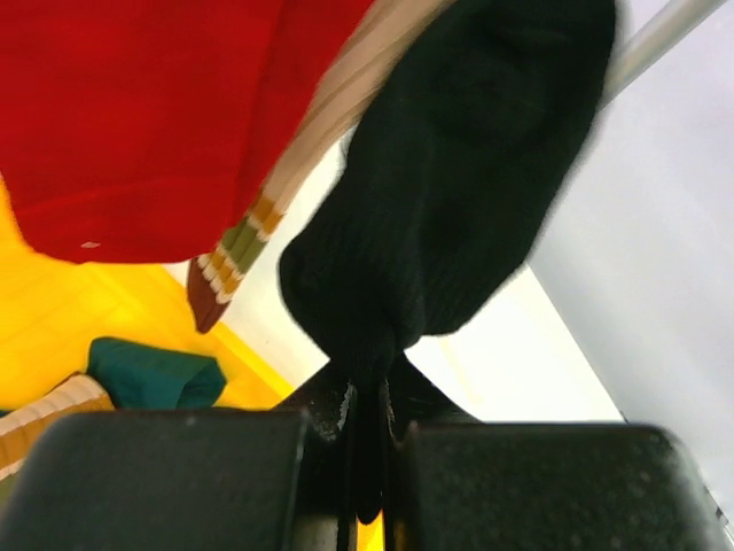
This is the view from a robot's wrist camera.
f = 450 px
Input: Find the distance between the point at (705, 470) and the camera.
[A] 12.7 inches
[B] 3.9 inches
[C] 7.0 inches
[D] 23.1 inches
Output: D
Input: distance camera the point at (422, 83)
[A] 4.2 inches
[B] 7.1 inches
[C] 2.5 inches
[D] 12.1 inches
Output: A
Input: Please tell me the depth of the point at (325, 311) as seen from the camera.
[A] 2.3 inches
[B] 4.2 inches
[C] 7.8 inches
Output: B
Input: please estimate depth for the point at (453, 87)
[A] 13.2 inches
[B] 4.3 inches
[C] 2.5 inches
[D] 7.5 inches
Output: B
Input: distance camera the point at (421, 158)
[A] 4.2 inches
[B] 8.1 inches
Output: A
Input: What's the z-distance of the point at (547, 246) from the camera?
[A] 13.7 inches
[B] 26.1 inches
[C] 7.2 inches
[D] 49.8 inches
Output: B
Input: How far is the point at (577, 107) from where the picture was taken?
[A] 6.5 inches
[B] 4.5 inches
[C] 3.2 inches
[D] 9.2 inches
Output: B
